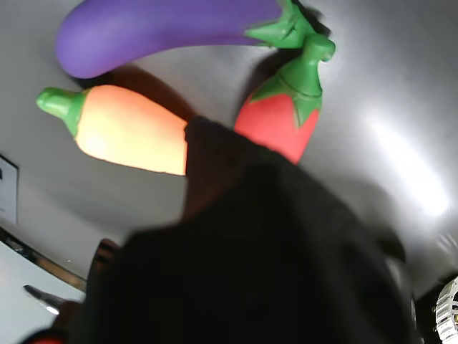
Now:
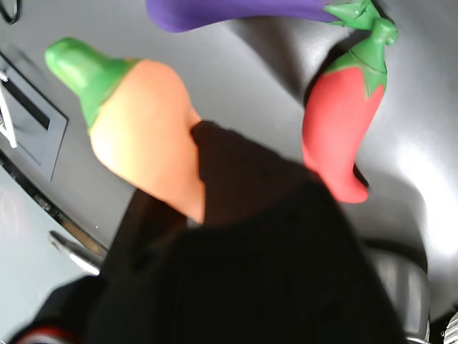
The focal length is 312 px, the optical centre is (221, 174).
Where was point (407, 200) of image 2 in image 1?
[372, 198]
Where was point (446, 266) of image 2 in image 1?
[423, 247]
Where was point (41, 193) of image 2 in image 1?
[12, 236]
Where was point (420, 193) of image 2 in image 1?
[385, 190]
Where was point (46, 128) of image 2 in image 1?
[1, 178]
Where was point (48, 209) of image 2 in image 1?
[21, 250]
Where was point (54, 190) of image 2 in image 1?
[22, 232]
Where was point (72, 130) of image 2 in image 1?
[24, 177]
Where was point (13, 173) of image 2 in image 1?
out of view
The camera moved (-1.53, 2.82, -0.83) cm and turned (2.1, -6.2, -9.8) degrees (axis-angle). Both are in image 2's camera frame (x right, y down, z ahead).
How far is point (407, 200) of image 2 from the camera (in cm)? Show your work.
Same point in image 1: (372, 198)
Lens distortion: too large to triangulate
Depth: about 21.8 cm
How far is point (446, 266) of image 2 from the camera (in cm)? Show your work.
Same point in image 1: (423, 247)
Lens distortion: too large to triangulate
Depth: about 24.9 cm
